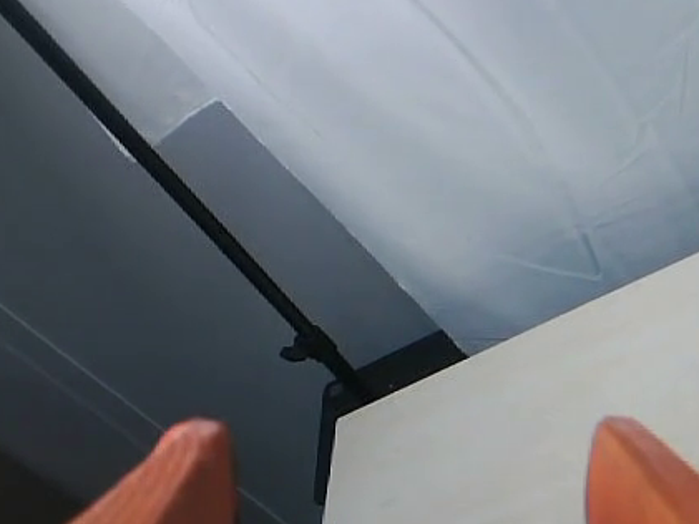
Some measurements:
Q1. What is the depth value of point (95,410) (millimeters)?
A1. Maybe 1292 mm.

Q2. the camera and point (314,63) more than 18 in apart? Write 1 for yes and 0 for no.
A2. 1

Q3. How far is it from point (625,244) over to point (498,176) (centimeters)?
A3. About 15.5 cm, straight-line.

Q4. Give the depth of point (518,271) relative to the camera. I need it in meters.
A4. 0.859 m or so.

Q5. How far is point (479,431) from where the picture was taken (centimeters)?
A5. It's 73.9 cm away.

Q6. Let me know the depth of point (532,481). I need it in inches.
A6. That's 26.0 in.

